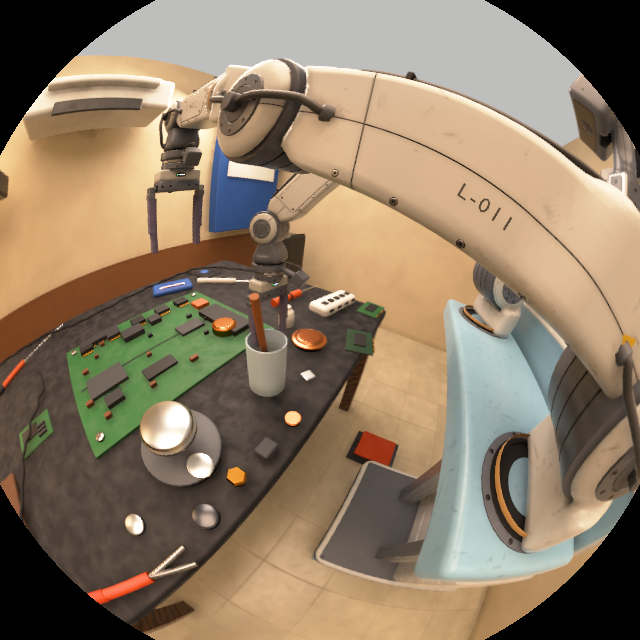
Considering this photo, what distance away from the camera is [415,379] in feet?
5.715

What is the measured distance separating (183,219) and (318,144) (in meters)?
2.037

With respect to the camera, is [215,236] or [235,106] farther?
[215,236]

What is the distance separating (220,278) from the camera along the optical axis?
1.063m

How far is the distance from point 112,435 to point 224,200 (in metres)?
2.009

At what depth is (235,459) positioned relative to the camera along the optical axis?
35.0 cm

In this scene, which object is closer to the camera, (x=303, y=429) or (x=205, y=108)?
(x=205, y=108)

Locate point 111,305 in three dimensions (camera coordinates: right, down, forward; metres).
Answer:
(-1.018, -0.071, 0.708)

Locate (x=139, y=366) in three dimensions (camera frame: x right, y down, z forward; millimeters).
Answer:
(-536, 138, 476)

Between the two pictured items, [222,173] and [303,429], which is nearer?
[303,429]

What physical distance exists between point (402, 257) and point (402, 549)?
222.6cm

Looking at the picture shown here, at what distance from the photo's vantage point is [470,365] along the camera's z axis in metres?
0.235

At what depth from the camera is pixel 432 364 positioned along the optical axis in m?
1.956

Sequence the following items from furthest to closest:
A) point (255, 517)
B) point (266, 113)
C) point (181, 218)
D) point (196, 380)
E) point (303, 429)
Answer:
point (181, 218) > point (255, 517) > point (196, 380) > point (303, 429) > point (266, 113)

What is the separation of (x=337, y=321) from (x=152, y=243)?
72.5cm

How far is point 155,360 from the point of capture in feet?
1.690

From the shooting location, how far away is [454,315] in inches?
14.92

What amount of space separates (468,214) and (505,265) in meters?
0.024

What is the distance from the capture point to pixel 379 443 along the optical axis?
110.9cm

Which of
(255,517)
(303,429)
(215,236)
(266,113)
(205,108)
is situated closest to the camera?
(266,113)

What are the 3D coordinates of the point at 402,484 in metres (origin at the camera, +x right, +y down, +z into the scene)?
(0.383, 0.763, 0.752)

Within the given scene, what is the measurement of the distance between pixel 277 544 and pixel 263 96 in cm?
126.9

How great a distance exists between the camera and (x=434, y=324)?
2.131 meters
